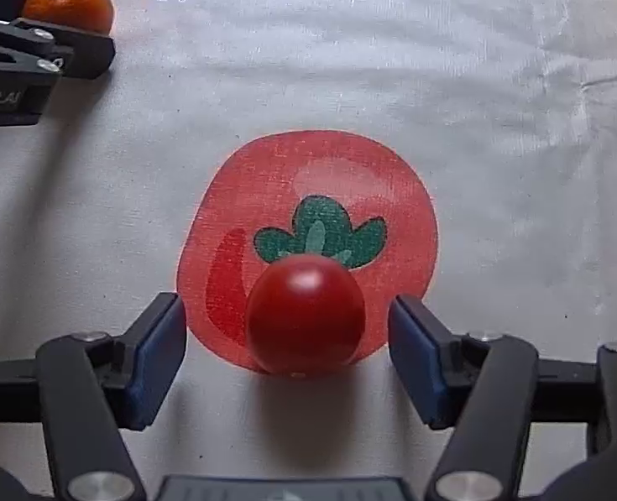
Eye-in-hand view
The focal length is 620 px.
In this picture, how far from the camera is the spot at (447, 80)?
Roughly 217 millimetres.

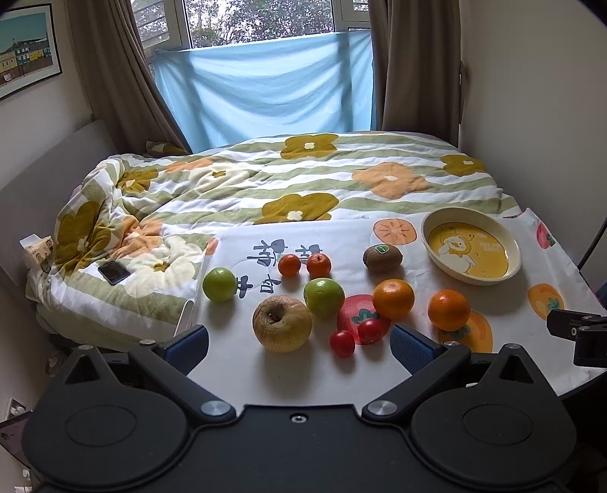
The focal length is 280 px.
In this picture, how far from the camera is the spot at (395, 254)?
Roughly 426 millimetres.

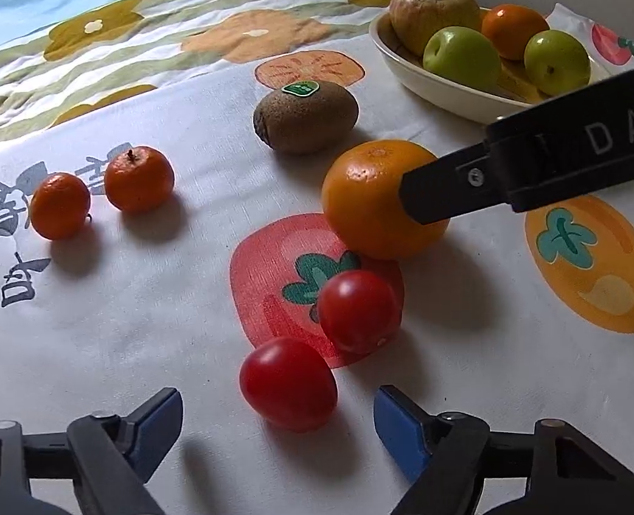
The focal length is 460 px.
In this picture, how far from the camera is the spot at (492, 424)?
Roughly 156 millimetres.

